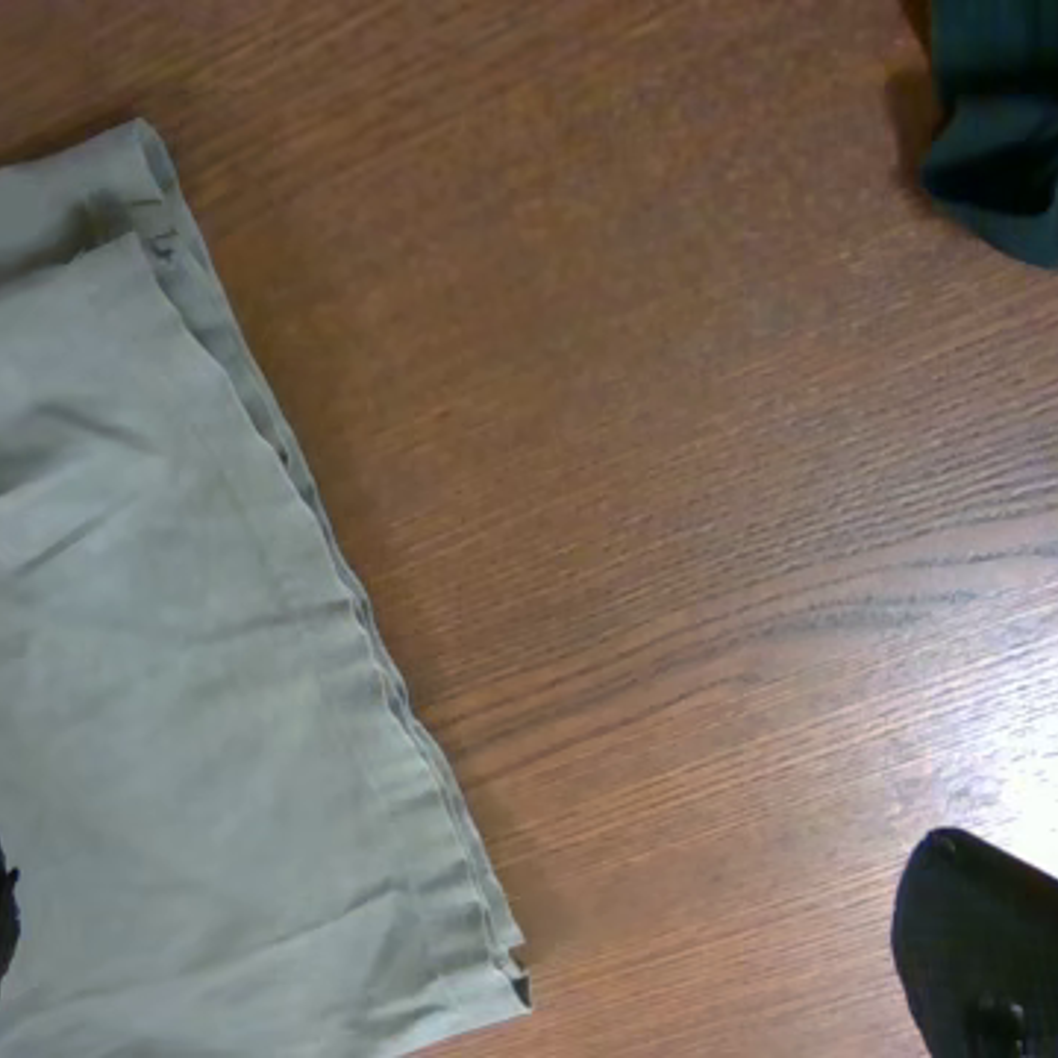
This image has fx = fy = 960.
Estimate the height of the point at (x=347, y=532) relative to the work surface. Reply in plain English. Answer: Its height is 0 inches.
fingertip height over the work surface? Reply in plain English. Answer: I'd estimate 7 inches.
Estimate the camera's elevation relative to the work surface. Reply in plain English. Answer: It's 10 inches up.
